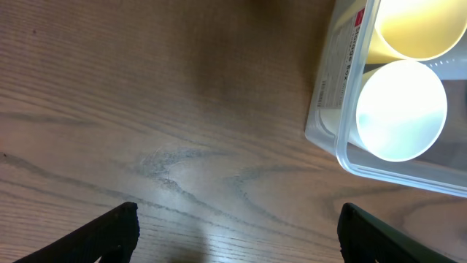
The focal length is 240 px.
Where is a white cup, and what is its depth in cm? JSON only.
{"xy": [398, 123], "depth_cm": 18.9}
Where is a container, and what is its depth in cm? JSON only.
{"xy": [433, 172], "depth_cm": 29.1}
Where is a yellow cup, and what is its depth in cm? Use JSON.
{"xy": [419, 30], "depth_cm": 19.6}
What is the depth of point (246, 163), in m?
0.265
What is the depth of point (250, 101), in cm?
25.7
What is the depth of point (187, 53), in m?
0.245
